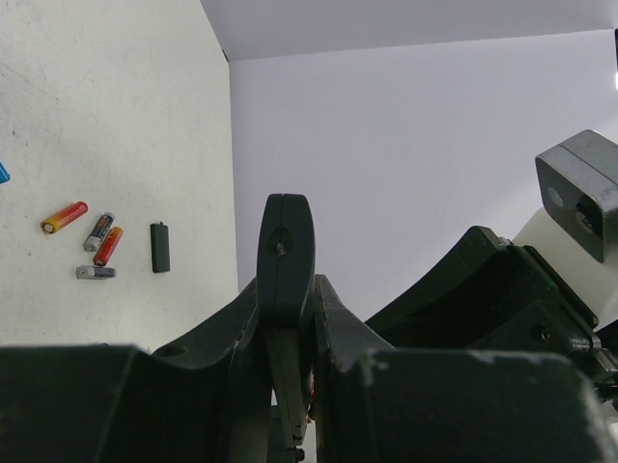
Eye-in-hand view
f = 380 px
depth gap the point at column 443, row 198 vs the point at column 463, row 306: 66.1 centimetres.
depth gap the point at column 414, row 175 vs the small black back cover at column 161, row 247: 42.0 centimetres.
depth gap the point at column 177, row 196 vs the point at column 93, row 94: 18.4 centimetres.
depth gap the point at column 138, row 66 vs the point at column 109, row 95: 6.5 centimetres.
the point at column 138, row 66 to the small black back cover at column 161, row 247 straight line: 20.9 centimetres.
